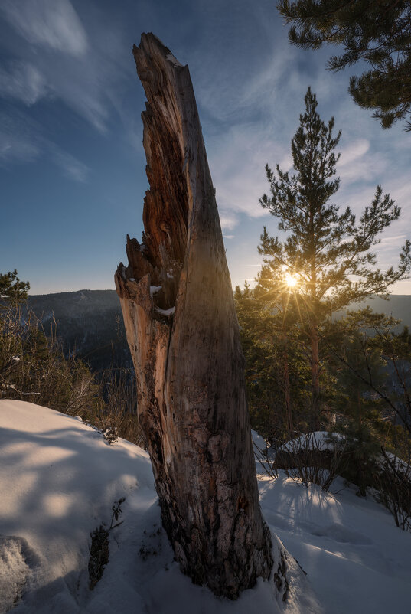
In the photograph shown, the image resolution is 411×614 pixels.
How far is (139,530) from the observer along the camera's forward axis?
1.53 metres

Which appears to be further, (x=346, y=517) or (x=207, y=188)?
(x=346, y=517)

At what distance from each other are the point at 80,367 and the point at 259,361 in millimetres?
9304

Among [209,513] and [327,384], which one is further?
[327,384]

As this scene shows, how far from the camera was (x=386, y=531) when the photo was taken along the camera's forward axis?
94.7 inches

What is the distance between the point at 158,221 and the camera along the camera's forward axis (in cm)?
171

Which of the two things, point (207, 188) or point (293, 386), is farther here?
point (293, 386)

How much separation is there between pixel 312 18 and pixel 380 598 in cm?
586

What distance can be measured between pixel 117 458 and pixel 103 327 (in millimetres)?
73779

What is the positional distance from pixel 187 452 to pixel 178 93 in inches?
78.3

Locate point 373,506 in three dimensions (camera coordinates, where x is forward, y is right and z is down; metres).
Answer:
(4.40, 3.01, 3.58)

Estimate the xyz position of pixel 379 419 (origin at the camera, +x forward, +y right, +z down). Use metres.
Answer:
(5.58, 3.95, 2.55)

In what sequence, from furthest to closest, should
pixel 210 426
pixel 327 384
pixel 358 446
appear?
pixel 327 384, pixel 358 446, pixel 210 426

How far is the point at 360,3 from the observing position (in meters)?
3.04

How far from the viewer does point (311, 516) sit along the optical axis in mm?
2605

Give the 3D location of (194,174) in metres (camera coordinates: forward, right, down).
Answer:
(1.38, -0.06, -0.75)

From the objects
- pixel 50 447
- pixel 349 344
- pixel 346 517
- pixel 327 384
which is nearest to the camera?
pixel 50 447

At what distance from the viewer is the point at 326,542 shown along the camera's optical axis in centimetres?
217

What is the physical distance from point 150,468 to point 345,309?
971 centimetres

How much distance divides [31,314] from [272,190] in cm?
928

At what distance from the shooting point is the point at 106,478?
5.94 feet

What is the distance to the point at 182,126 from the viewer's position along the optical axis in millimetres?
1423

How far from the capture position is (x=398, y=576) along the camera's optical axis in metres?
1.77
